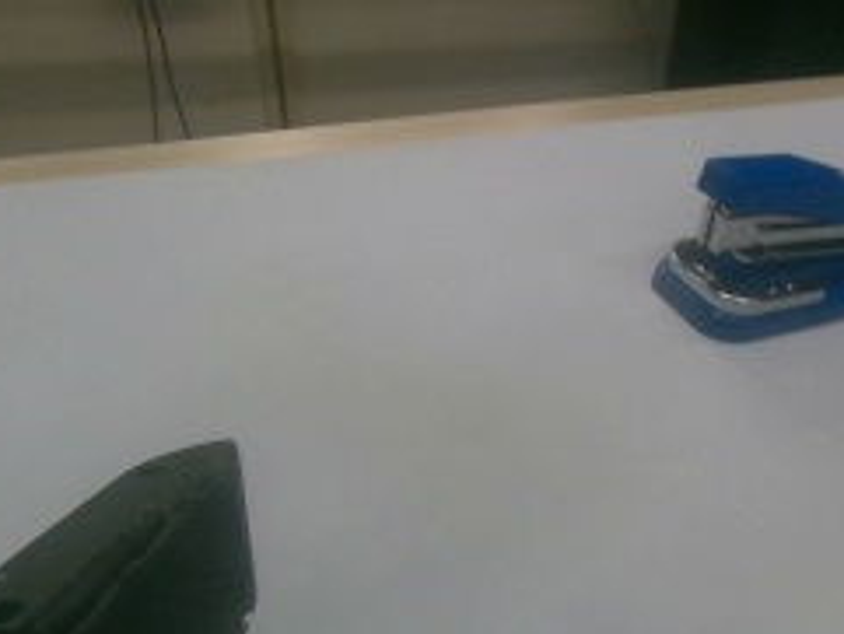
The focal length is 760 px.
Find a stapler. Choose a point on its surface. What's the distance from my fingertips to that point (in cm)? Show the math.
Where the fingertips would meet: at (590, 471), depth ≈ 11.4 cm
Stapler: at (810, 250), depth ≈ 30.3 cm
Forward = object depth − fingertip depth = 30.3 − 11.4 = 18.9 cm
Right of the fingertips ≈ 10.4 cm
Down from the fingertips ≈ -7.6 cm
Distance = √(forward² + right² + down²) = √(18.9² + 10.4² + (-7.6)²) = 22.9 cm
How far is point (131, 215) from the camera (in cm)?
33.6
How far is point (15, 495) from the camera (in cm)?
20.9
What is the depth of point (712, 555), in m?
0.210
